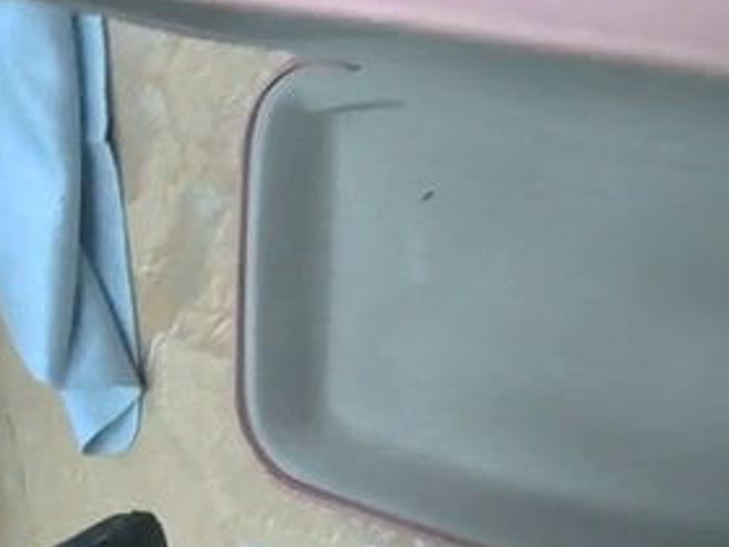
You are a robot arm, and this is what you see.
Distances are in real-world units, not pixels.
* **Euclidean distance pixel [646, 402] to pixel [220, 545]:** 10 cm
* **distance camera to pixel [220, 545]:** 22 cm
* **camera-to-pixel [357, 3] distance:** 8 cm
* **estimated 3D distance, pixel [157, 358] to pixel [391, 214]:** 6 cm
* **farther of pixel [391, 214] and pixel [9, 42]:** pixel [9, 42]
